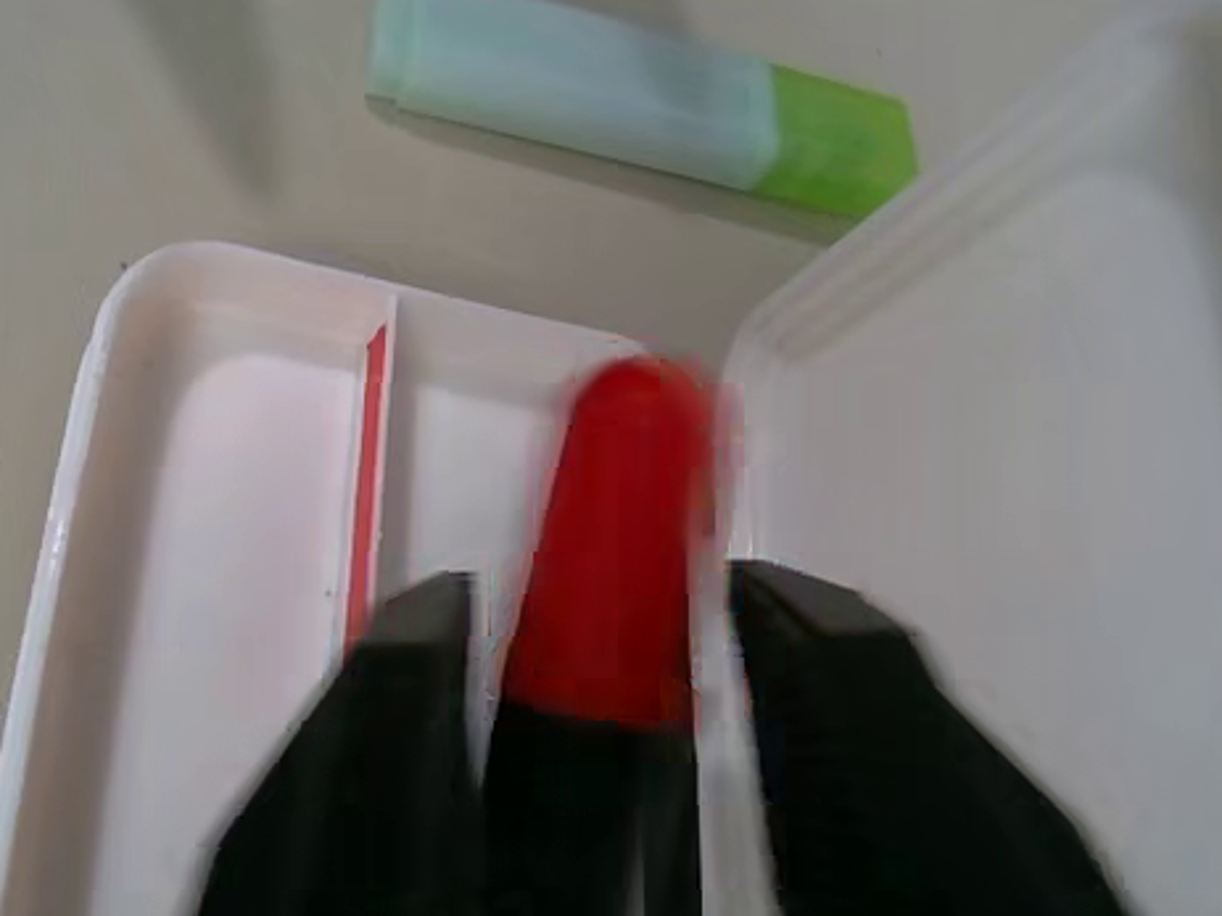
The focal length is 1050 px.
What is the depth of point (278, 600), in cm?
14.2
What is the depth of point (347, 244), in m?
0.17
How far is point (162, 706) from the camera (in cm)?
13.2
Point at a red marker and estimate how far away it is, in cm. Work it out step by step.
Position in the image: (597, 563)
Edges: (493, 739), (664, 771)
Apparent size = √((664 − 493)² + (771 − 739)²) = 174 px
Physical size ≈ 2.2 cm
Depth = focal length × physical size / apparent size = 1050 × 2.2 / 174 = 13.3 cm
